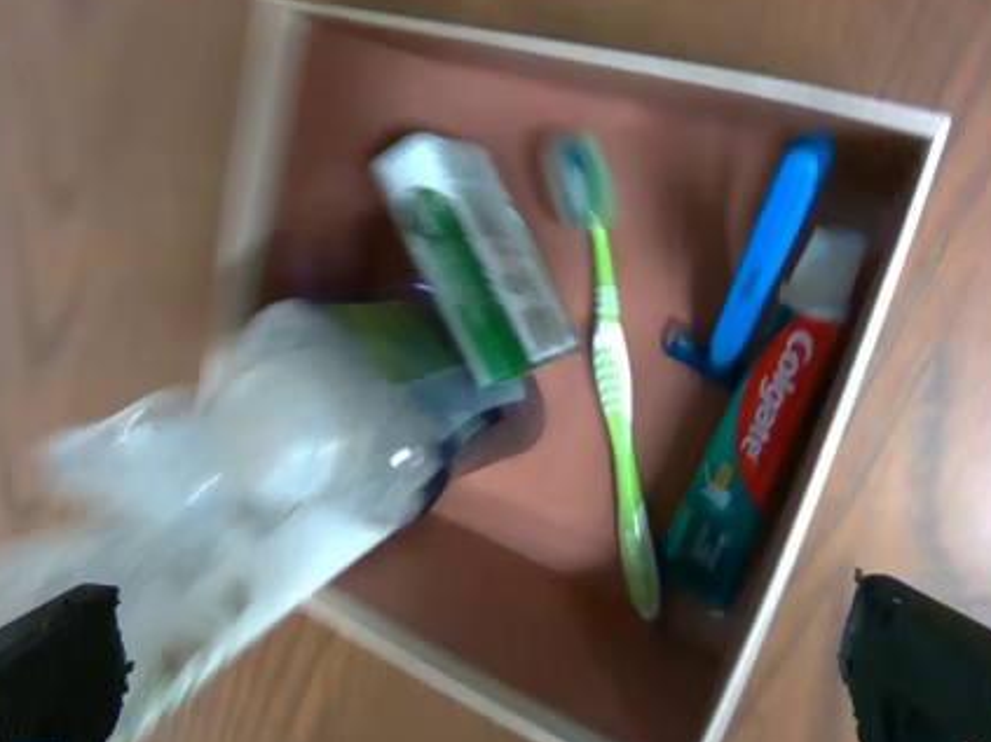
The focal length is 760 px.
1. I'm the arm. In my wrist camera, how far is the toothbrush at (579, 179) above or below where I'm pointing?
0.7 cm up
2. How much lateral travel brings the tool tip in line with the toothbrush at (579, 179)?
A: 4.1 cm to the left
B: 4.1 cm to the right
B: 4.1 cm to the right
